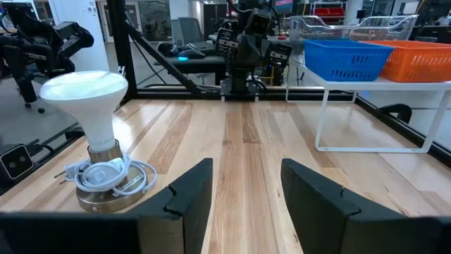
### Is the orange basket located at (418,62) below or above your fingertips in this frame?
In the frame, the orange basket located at (418,62) is above the fingertips.

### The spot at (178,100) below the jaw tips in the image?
No.

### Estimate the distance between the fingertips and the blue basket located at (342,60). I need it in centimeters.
approx 35.7 cm

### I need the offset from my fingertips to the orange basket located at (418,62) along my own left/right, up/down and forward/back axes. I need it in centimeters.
30.4 cm to the right, 2.7 cm up and 29.1 cm forward in the hand's frame.

